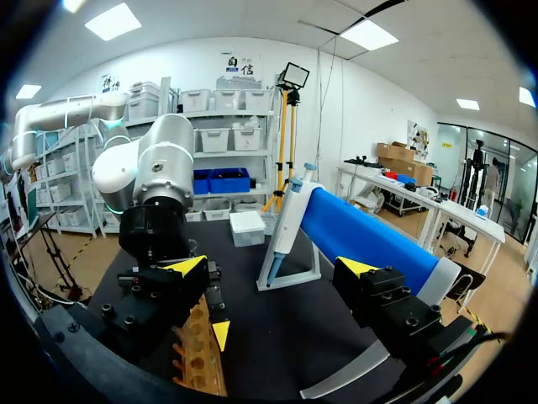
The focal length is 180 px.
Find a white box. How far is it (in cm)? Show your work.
Pixel: (247, 225)
Opposite edges: (232, 230), (265, 226)
Size in pixels = sqrt((265 - 232)^2 + (230 - 226)^2) = 33 px
Physical size ≈ 10.4 cm
Distance = focal length * physical size / size in pixels = 180 * 10.4 / 33 = 56.7 cm
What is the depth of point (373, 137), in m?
2.77
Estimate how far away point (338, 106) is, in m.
2.40
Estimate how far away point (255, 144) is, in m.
1.72
